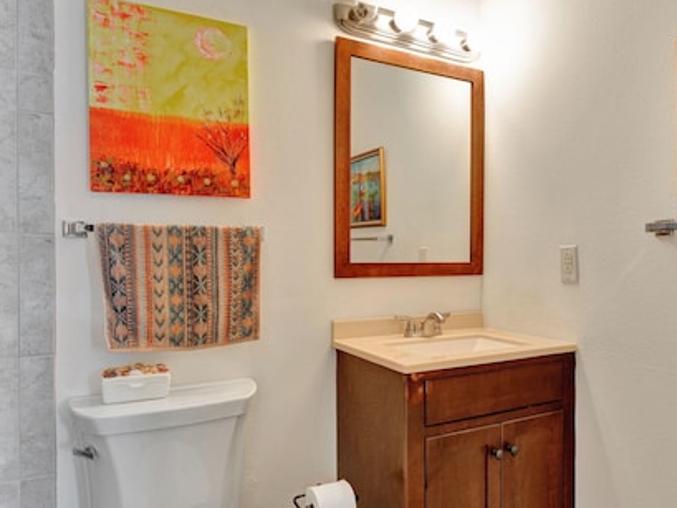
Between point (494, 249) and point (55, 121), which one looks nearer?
point (55, 121)

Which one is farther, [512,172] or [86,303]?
[512,172]

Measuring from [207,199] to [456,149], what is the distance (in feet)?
3.22

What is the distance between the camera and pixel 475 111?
2.12 m

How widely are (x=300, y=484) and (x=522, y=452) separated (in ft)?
2.49

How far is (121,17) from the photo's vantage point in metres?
1.63

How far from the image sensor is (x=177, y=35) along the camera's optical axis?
1689 mm

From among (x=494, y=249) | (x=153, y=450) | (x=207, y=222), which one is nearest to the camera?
(x=153, y=450)

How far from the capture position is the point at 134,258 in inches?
61.5

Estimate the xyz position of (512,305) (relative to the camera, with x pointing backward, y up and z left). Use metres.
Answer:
(-1.97, -0.20, -0.67)

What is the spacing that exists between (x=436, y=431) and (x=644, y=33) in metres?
1.29

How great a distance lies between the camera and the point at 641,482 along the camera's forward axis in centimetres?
144

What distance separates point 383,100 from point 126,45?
33.1 inches

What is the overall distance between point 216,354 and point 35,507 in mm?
603

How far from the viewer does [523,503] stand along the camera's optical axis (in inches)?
62.2

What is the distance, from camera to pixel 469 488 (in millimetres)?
1506

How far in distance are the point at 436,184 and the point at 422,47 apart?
517 mm

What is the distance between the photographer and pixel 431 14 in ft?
6.86

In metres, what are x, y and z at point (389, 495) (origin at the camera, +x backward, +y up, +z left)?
(-1.52, -0.71, -0.15)

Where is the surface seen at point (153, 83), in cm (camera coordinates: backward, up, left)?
(-166, 49, 53)

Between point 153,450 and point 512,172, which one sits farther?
point 512,172

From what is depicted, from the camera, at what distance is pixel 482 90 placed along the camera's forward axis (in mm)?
2137

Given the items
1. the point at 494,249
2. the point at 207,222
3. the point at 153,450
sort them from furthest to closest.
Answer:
the point at 494,249 > the point at 207,222 > the point at 153,450
